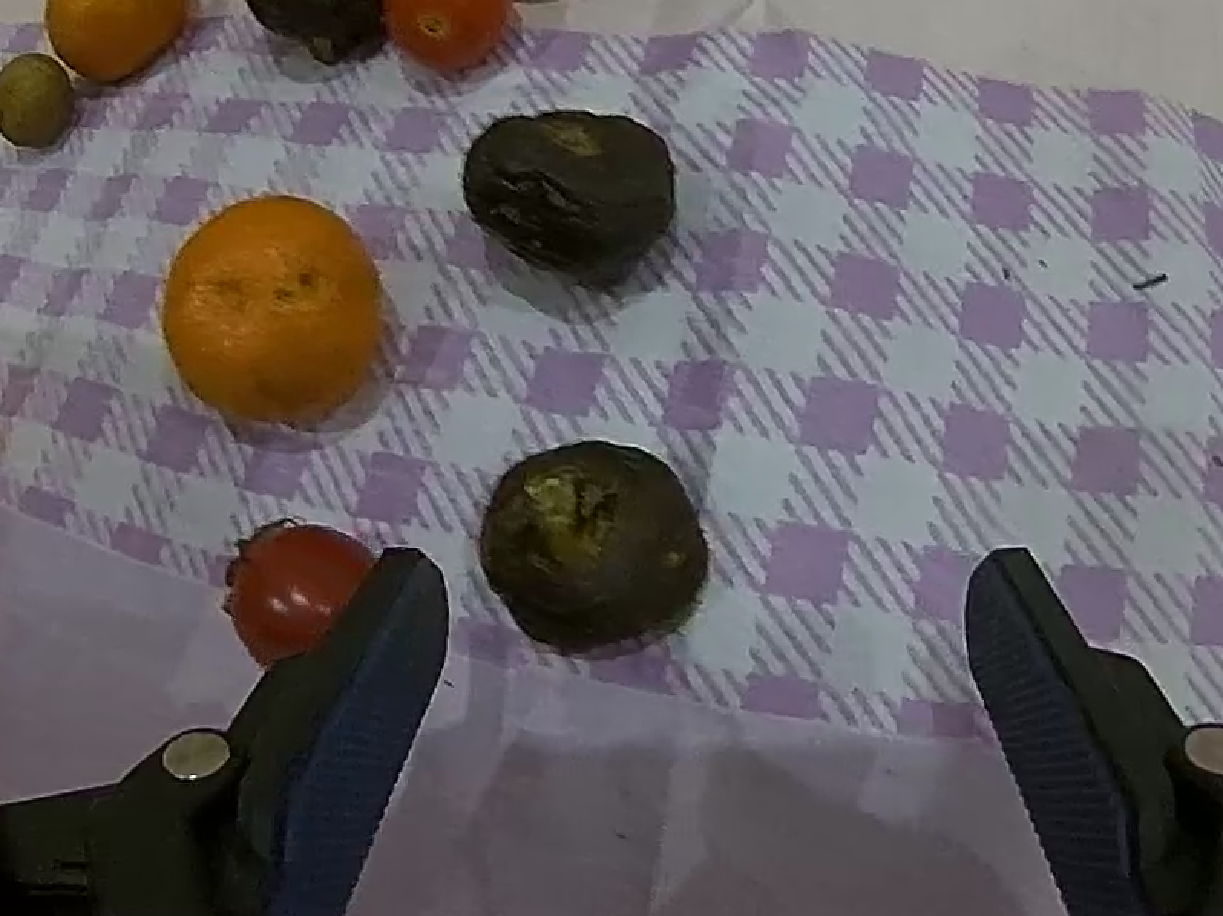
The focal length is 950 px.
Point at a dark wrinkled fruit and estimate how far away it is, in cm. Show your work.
Pixel: (592, 539)
Endpoints: (486, 582), (696, 512)
Size in the image = sqrt((696 - 486)^2 + (582 - 512)^2) = 221 px
Physical size: about 3.5 cm
Depth = focal length * physical size / size in the image = 950 * 3.5 / 221 = 15.0 cm
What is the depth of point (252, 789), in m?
0.07
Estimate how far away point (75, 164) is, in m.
0.20
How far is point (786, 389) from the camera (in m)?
0.17
